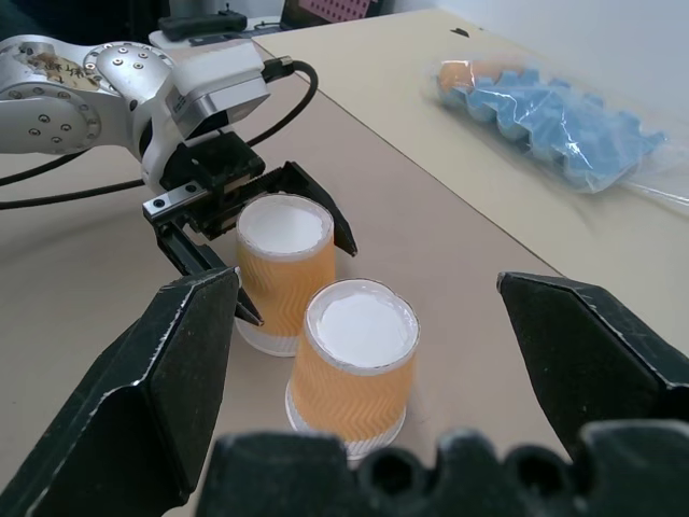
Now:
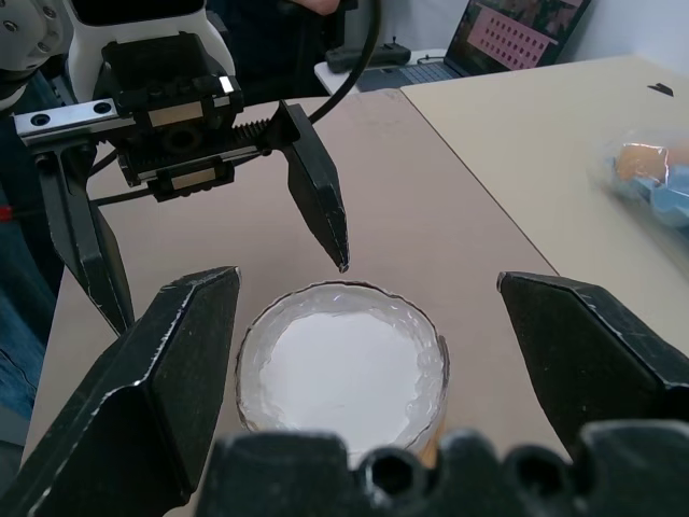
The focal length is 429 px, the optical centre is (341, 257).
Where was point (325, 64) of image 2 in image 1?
[160, 32]
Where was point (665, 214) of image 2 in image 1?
[477, 111]
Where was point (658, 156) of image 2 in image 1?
[466, 68]
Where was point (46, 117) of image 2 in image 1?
moved
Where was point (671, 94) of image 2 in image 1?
[467, 35]
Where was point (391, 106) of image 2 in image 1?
hidden
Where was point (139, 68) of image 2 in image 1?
moved
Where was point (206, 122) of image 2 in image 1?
moved
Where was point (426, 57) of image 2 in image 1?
[262, 23]
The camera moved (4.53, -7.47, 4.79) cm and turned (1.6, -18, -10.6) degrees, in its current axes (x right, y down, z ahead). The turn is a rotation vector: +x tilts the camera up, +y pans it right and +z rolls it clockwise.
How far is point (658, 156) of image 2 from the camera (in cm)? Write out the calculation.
In image 1: (466, 68)
Lens distortion: small
Corrected for the turn = (466, 68) rotated by (-1.6, 18, 10.6) degrees = (670, 95)
Shift in y = 95 - 156 = -61 px
Pixels from centre = 95 - 257 = -162 px
Depth = (focal length * move down - pixels from centre * move ahead) / shift = (429 * (-7.47) - (-162) * 4.79) / (-61) = (-3204.63 - (-775.98)) / (-61) = -2428.65 / (-61) = 39.8 cm
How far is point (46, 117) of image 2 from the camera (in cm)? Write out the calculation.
In image 1: it moved, so can't triangulate
Estimated depth ~ 14.0 cm
